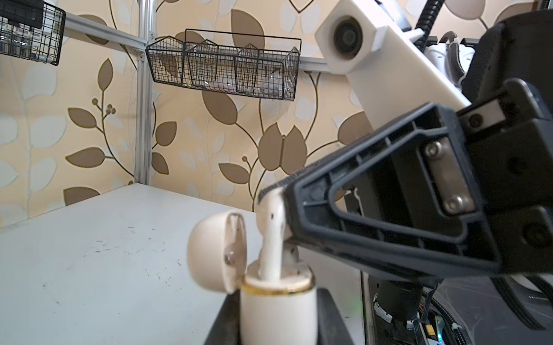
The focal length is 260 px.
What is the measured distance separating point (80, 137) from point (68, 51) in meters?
0.199

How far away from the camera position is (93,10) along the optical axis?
25.46 inches

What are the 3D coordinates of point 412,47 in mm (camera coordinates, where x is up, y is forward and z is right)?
(61, 131, 71)

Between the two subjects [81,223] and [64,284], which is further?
[81,223]

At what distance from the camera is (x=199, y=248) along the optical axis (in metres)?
0.074

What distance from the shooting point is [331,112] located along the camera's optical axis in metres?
0.715

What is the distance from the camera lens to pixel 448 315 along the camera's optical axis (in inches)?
17.85

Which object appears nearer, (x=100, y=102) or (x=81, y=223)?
(x=81, y=223)

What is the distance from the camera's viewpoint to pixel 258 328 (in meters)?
0.067

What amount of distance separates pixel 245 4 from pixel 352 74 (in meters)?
0.696

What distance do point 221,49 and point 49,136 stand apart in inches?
18.21

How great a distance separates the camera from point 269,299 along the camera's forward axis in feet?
0.224

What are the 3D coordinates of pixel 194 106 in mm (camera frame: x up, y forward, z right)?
(201, 830, -261)

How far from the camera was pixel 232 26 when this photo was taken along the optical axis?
73.6cm

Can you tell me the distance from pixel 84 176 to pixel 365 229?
83.3 cm

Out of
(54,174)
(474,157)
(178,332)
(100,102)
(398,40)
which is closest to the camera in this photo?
(474,157)

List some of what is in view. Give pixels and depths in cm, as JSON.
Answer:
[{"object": "cream-white earbud", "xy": [271, 233], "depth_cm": 7.7}, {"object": "cream-white charging case", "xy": [274, 329], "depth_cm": 6.6}]

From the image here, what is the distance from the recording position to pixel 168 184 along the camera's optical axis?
35.85 inches
